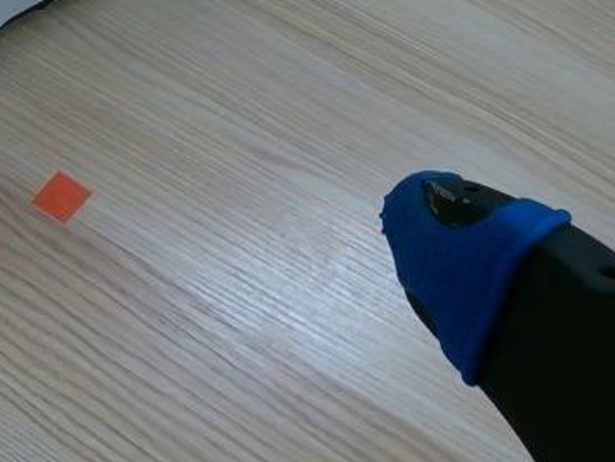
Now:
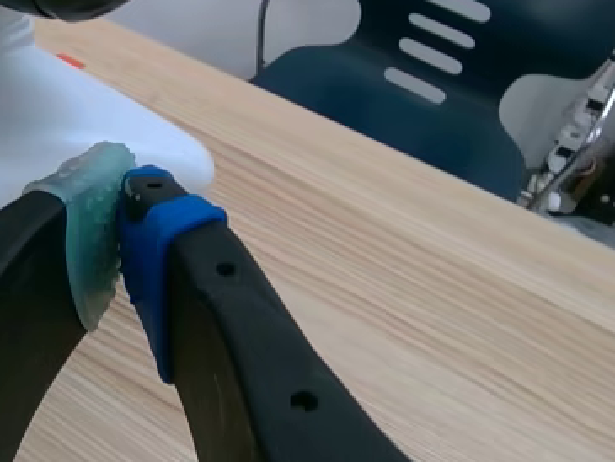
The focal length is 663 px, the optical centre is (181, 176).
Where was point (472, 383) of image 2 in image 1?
[510, 26]
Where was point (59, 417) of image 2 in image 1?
[239, 39]
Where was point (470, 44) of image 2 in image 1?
out of view
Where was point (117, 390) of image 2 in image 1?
[272, 24]
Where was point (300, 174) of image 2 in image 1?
out of view
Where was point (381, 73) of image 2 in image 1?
out of view
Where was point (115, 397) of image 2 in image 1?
[271, 28]
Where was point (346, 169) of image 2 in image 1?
out of view
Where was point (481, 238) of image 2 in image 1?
out of view
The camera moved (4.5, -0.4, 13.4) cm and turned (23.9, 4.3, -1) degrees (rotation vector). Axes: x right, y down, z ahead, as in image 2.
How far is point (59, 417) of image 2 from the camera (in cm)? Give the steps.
In image 1: (239, 39)
Lens distortion: small
With the camera's turn undone = (239, 39) rotated by (-23.9, -4.3, 1) degrees = (188, 320)
Disparity in x = 188 - 59 = 129 px
Pixels from centre = 188 - 181 = 7 px
Depth = (focal length * move right - pixels from centre * move ahead) / disparity = (663 * 4.5 - 7 * 13.4) / 129 = (2983.5 - 93.8) / 129 = 2889.7 / 129 = 22.4 cm
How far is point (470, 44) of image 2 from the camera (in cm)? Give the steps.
In image 1: out of view, so can't triangulate
Depth by eye ≈ 102.5 cm
